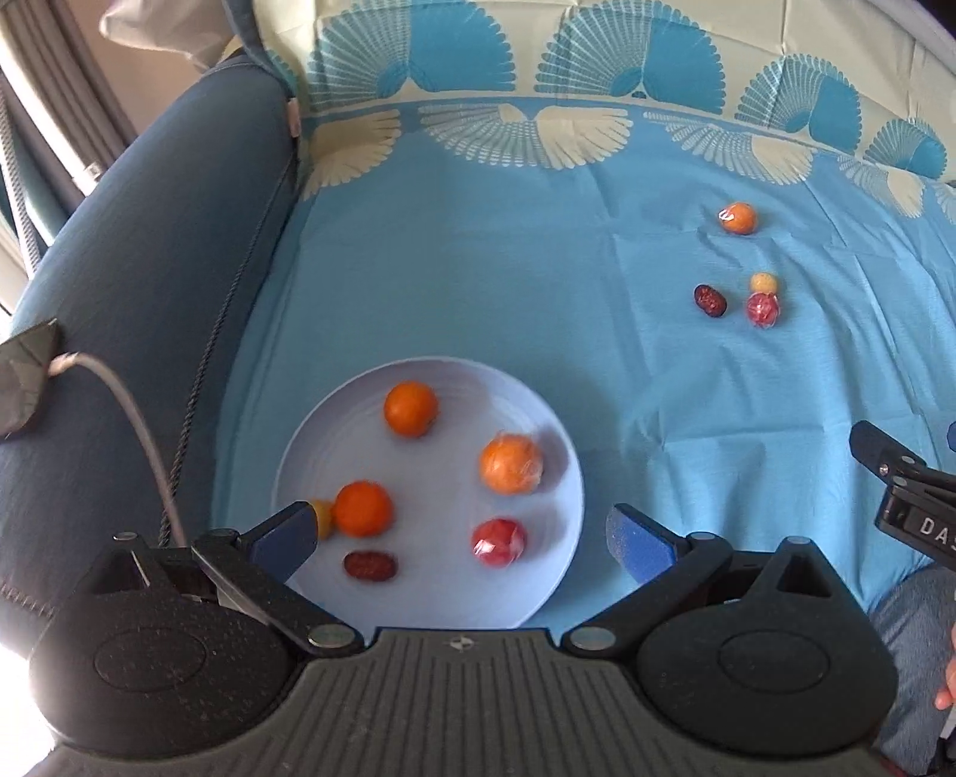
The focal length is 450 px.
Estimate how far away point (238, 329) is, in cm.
36.9
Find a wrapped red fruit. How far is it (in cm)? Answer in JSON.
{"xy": [499, 541], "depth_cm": 25.1}
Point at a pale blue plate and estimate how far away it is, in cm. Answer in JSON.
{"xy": [538, 604], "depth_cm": 23.0}
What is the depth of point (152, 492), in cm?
23.9
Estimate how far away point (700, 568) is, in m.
0.078
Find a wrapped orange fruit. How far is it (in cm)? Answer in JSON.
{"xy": [511, 463], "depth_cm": 26.6}
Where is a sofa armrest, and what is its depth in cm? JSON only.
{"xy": [149, 287], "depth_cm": 26.3}
